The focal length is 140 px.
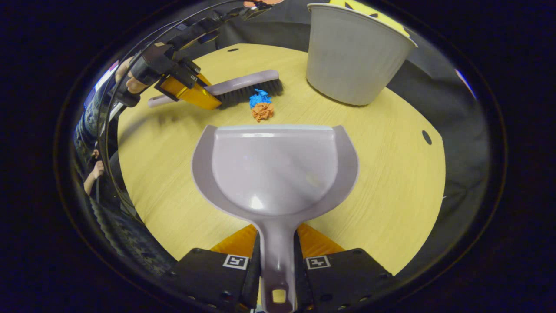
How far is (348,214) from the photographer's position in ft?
0.59

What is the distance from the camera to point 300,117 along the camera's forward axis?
9.46 inches

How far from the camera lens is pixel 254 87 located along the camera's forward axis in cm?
24.0

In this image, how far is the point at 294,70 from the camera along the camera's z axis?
305 mm

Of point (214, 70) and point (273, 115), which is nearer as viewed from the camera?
point (273, 115)

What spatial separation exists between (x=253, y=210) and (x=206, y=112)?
24.4 cm

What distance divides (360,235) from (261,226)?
0.15 metres

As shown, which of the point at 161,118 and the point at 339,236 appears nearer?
the point at 339,236

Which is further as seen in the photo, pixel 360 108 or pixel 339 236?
pixel 360 108

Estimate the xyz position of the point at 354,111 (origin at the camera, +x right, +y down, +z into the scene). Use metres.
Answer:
(0.167, -0.140, 0.243)

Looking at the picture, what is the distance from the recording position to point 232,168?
0.19 m

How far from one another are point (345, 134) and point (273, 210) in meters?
0.15

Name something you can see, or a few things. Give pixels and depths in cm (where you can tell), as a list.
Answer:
- pale ribbed garbage bin (352, 56)
- mauve plastic dustpan (273, 169): 18.6 cm

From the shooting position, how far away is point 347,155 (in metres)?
0.17

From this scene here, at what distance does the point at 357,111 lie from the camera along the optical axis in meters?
0.24

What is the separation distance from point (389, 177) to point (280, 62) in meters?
0.46

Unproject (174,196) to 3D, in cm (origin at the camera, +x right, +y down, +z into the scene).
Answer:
(-17.6, 5.2, 20.1)

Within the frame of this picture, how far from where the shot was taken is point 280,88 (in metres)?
0.25
